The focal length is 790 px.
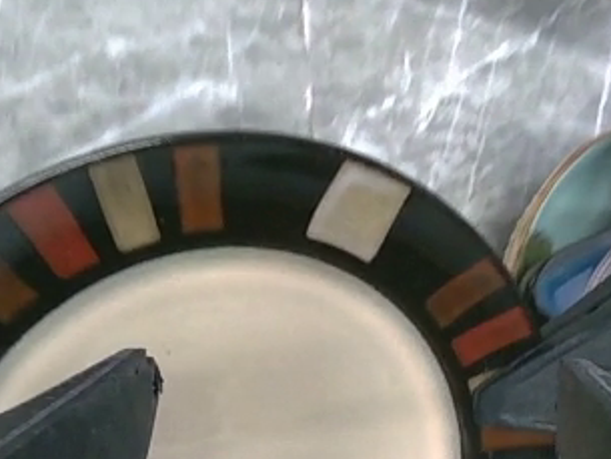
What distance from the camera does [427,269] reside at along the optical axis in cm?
24.0

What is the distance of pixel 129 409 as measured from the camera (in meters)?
0.136

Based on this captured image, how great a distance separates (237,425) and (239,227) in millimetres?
64

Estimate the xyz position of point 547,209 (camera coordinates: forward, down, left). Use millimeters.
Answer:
(342, -9, -108)

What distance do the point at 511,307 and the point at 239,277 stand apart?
8.6 cm

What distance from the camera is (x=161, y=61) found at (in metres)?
0.314

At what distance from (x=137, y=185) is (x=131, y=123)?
10.5cm

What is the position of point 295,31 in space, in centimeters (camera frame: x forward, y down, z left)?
(34.5, -8.5, 0.4)

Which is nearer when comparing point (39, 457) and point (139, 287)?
point (39, 457)

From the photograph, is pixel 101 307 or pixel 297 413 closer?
pixel 101 307

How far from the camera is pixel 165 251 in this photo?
0.224m

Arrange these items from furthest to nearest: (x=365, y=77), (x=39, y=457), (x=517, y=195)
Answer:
(x=517, y=195) > (x=365, y=77) > (x=39, y=457)

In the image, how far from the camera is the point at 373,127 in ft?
1.174

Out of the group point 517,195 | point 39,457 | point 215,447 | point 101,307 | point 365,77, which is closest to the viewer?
point 39,457

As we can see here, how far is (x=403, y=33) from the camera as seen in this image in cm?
37.2

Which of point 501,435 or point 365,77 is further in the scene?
point 365,77

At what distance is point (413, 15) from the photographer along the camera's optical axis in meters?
0.376

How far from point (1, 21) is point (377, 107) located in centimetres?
15.7

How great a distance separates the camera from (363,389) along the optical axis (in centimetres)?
25.3

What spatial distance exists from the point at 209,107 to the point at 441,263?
0.420ft

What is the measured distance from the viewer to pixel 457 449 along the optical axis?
26.1 cm

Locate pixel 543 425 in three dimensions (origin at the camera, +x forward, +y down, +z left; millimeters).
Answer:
(250, 65, -79)
